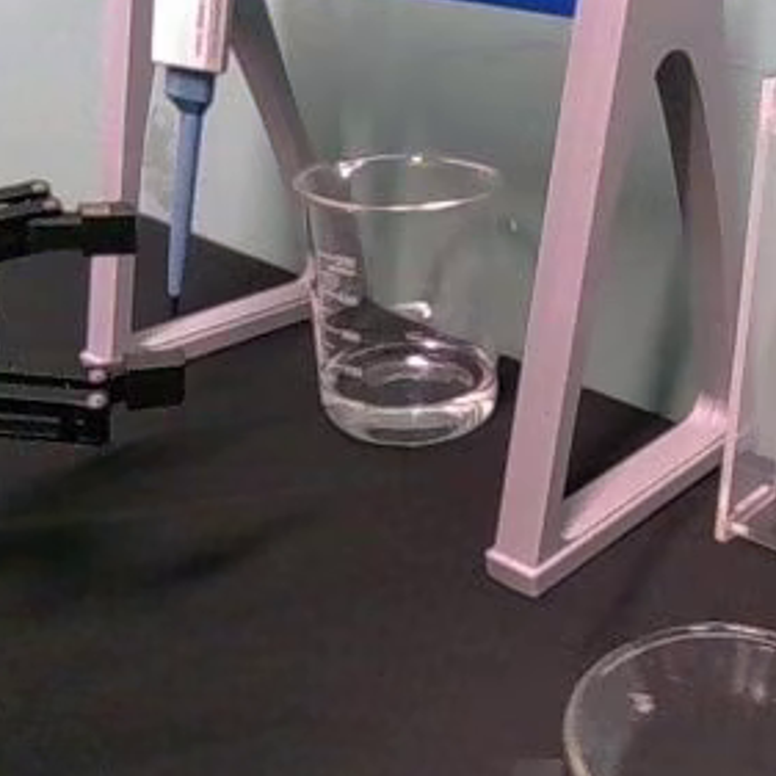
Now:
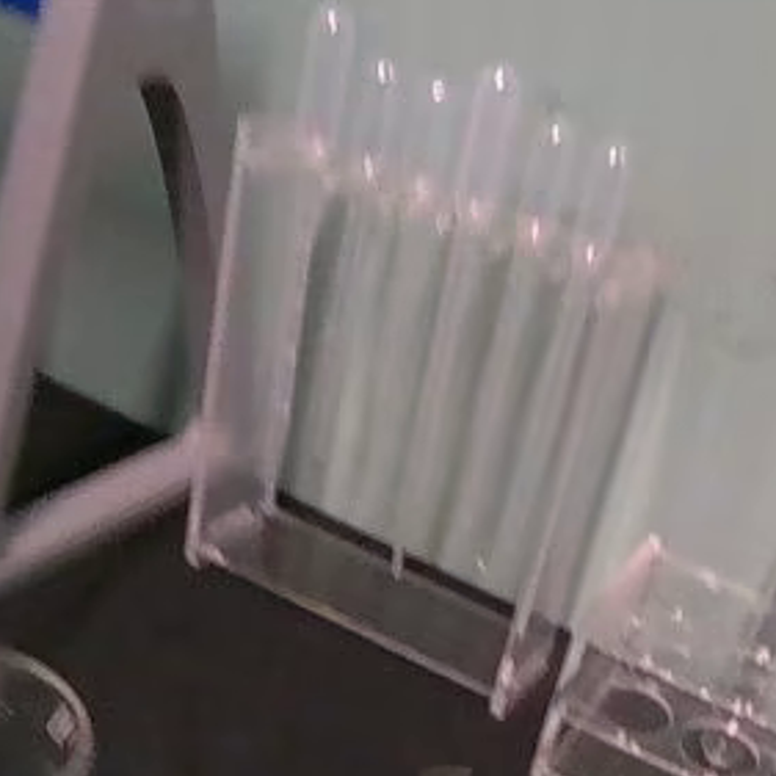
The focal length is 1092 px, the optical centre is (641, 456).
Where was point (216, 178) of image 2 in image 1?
[724, 148]
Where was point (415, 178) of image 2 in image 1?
out of view
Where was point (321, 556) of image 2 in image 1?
out of view
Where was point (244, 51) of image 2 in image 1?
[732, 17]
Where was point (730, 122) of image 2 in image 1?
out of view
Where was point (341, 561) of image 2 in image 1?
out of view
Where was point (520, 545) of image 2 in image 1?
out of view
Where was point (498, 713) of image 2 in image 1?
out of view
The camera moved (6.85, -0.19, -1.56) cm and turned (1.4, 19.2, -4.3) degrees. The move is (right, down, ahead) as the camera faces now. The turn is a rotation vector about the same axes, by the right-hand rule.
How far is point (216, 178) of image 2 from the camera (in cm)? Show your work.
In image 1: (724, 148)
Lens distortion: small
Corrected for the turn = (724, 148) rotated by (-1.4, -19.2, 4.3) degrees = (375, 162)
Parallax in x = 375 - 216 = 159 px
Pixels from centre = 375 - 641 = -266 px
Depth = (focal length * move right - pixels from centre * move ahead) / parallax = (1092 * 6.85 - (-266) * (-1.56)) / 159 = (7480.2 - 414.96) / 159 = 7065.24 / 159 = 44.4 cm
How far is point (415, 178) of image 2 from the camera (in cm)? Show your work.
In image 1: out of view, so can't triangulate
Depth by eye ~ 38.9 cm
